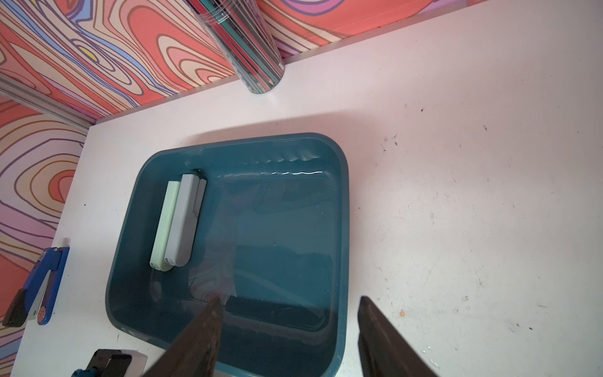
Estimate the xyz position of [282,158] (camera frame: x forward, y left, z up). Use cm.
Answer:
(32.3, 1.6, 4.2)

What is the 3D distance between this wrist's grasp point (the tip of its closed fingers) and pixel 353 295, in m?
0.190

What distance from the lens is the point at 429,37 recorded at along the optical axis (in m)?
0.316

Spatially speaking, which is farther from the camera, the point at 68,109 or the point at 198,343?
the point at 68,109

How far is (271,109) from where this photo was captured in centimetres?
38.7

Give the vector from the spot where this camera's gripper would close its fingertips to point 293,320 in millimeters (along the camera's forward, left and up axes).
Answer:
(176, -1, -108)

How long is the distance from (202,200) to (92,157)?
42.9 cm

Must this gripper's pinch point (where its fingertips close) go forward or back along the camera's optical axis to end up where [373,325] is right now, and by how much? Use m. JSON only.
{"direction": "back", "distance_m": 0.017}

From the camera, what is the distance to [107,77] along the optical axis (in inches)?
19.99

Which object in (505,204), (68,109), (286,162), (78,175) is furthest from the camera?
(68,109)

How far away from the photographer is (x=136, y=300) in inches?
13.57

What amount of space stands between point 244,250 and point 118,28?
462mm

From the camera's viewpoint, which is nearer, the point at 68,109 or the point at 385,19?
the point at 385,19

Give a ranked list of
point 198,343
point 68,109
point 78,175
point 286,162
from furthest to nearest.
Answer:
point 68,109
point 78,175
point 286,162
point 198,343

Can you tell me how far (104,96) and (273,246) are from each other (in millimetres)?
621

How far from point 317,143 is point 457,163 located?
0.171 meters

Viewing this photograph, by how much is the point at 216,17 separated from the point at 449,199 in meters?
0.366

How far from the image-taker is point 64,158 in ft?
2.021

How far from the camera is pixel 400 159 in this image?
281 mm

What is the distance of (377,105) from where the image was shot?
12.39 inches

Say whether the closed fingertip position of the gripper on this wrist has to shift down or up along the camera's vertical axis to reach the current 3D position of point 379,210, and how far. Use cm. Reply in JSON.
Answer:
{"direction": "up", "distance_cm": 2.4}

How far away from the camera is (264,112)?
392 mm

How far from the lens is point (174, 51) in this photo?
0.436 m

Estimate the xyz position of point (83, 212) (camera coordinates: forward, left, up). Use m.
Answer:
(0.512, 0.509, -0.055)

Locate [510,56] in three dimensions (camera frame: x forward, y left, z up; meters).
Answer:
(0.269, -0.278, 0.157)

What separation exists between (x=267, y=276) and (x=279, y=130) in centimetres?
22.2

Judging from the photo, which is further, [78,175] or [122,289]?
[78,175]
